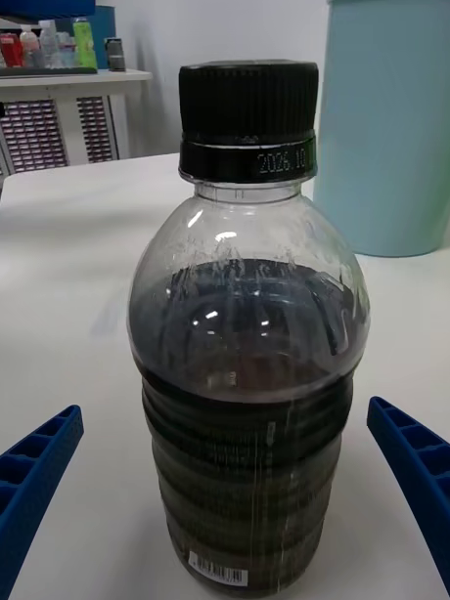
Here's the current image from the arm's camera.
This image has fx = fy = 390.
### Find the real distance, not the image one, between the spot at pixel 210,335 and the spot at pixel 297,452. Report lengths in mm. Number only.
42

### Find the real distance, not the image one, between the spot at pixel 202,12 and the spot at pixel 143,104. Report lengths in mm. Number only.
987

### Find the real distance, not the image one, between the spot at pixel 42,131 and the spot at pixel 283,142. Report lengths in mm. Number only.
3207

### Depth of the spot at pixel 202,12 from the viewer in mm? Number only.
1152

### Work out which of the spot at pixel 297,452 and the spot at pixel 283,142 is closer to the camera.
spot at pixel 283,142

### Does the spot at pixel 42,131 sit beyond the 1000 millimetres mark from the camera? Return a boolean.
true

